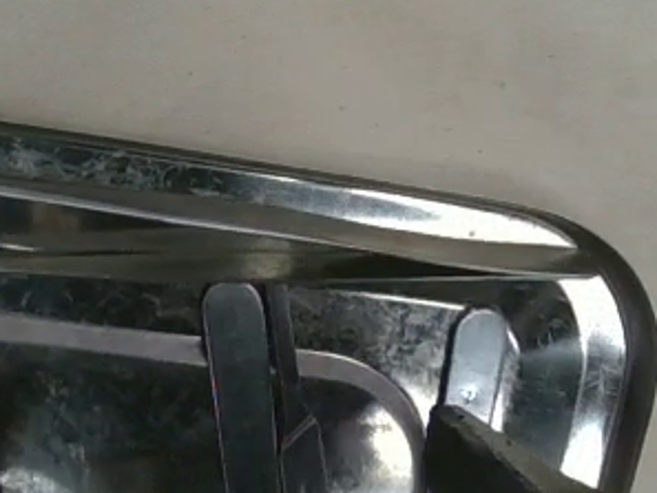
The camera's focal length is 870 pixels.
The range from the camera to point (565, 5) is 0.162 m.
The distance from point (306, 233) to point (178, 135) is 0.029 m.
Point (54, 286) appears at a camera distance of 0.148 m.
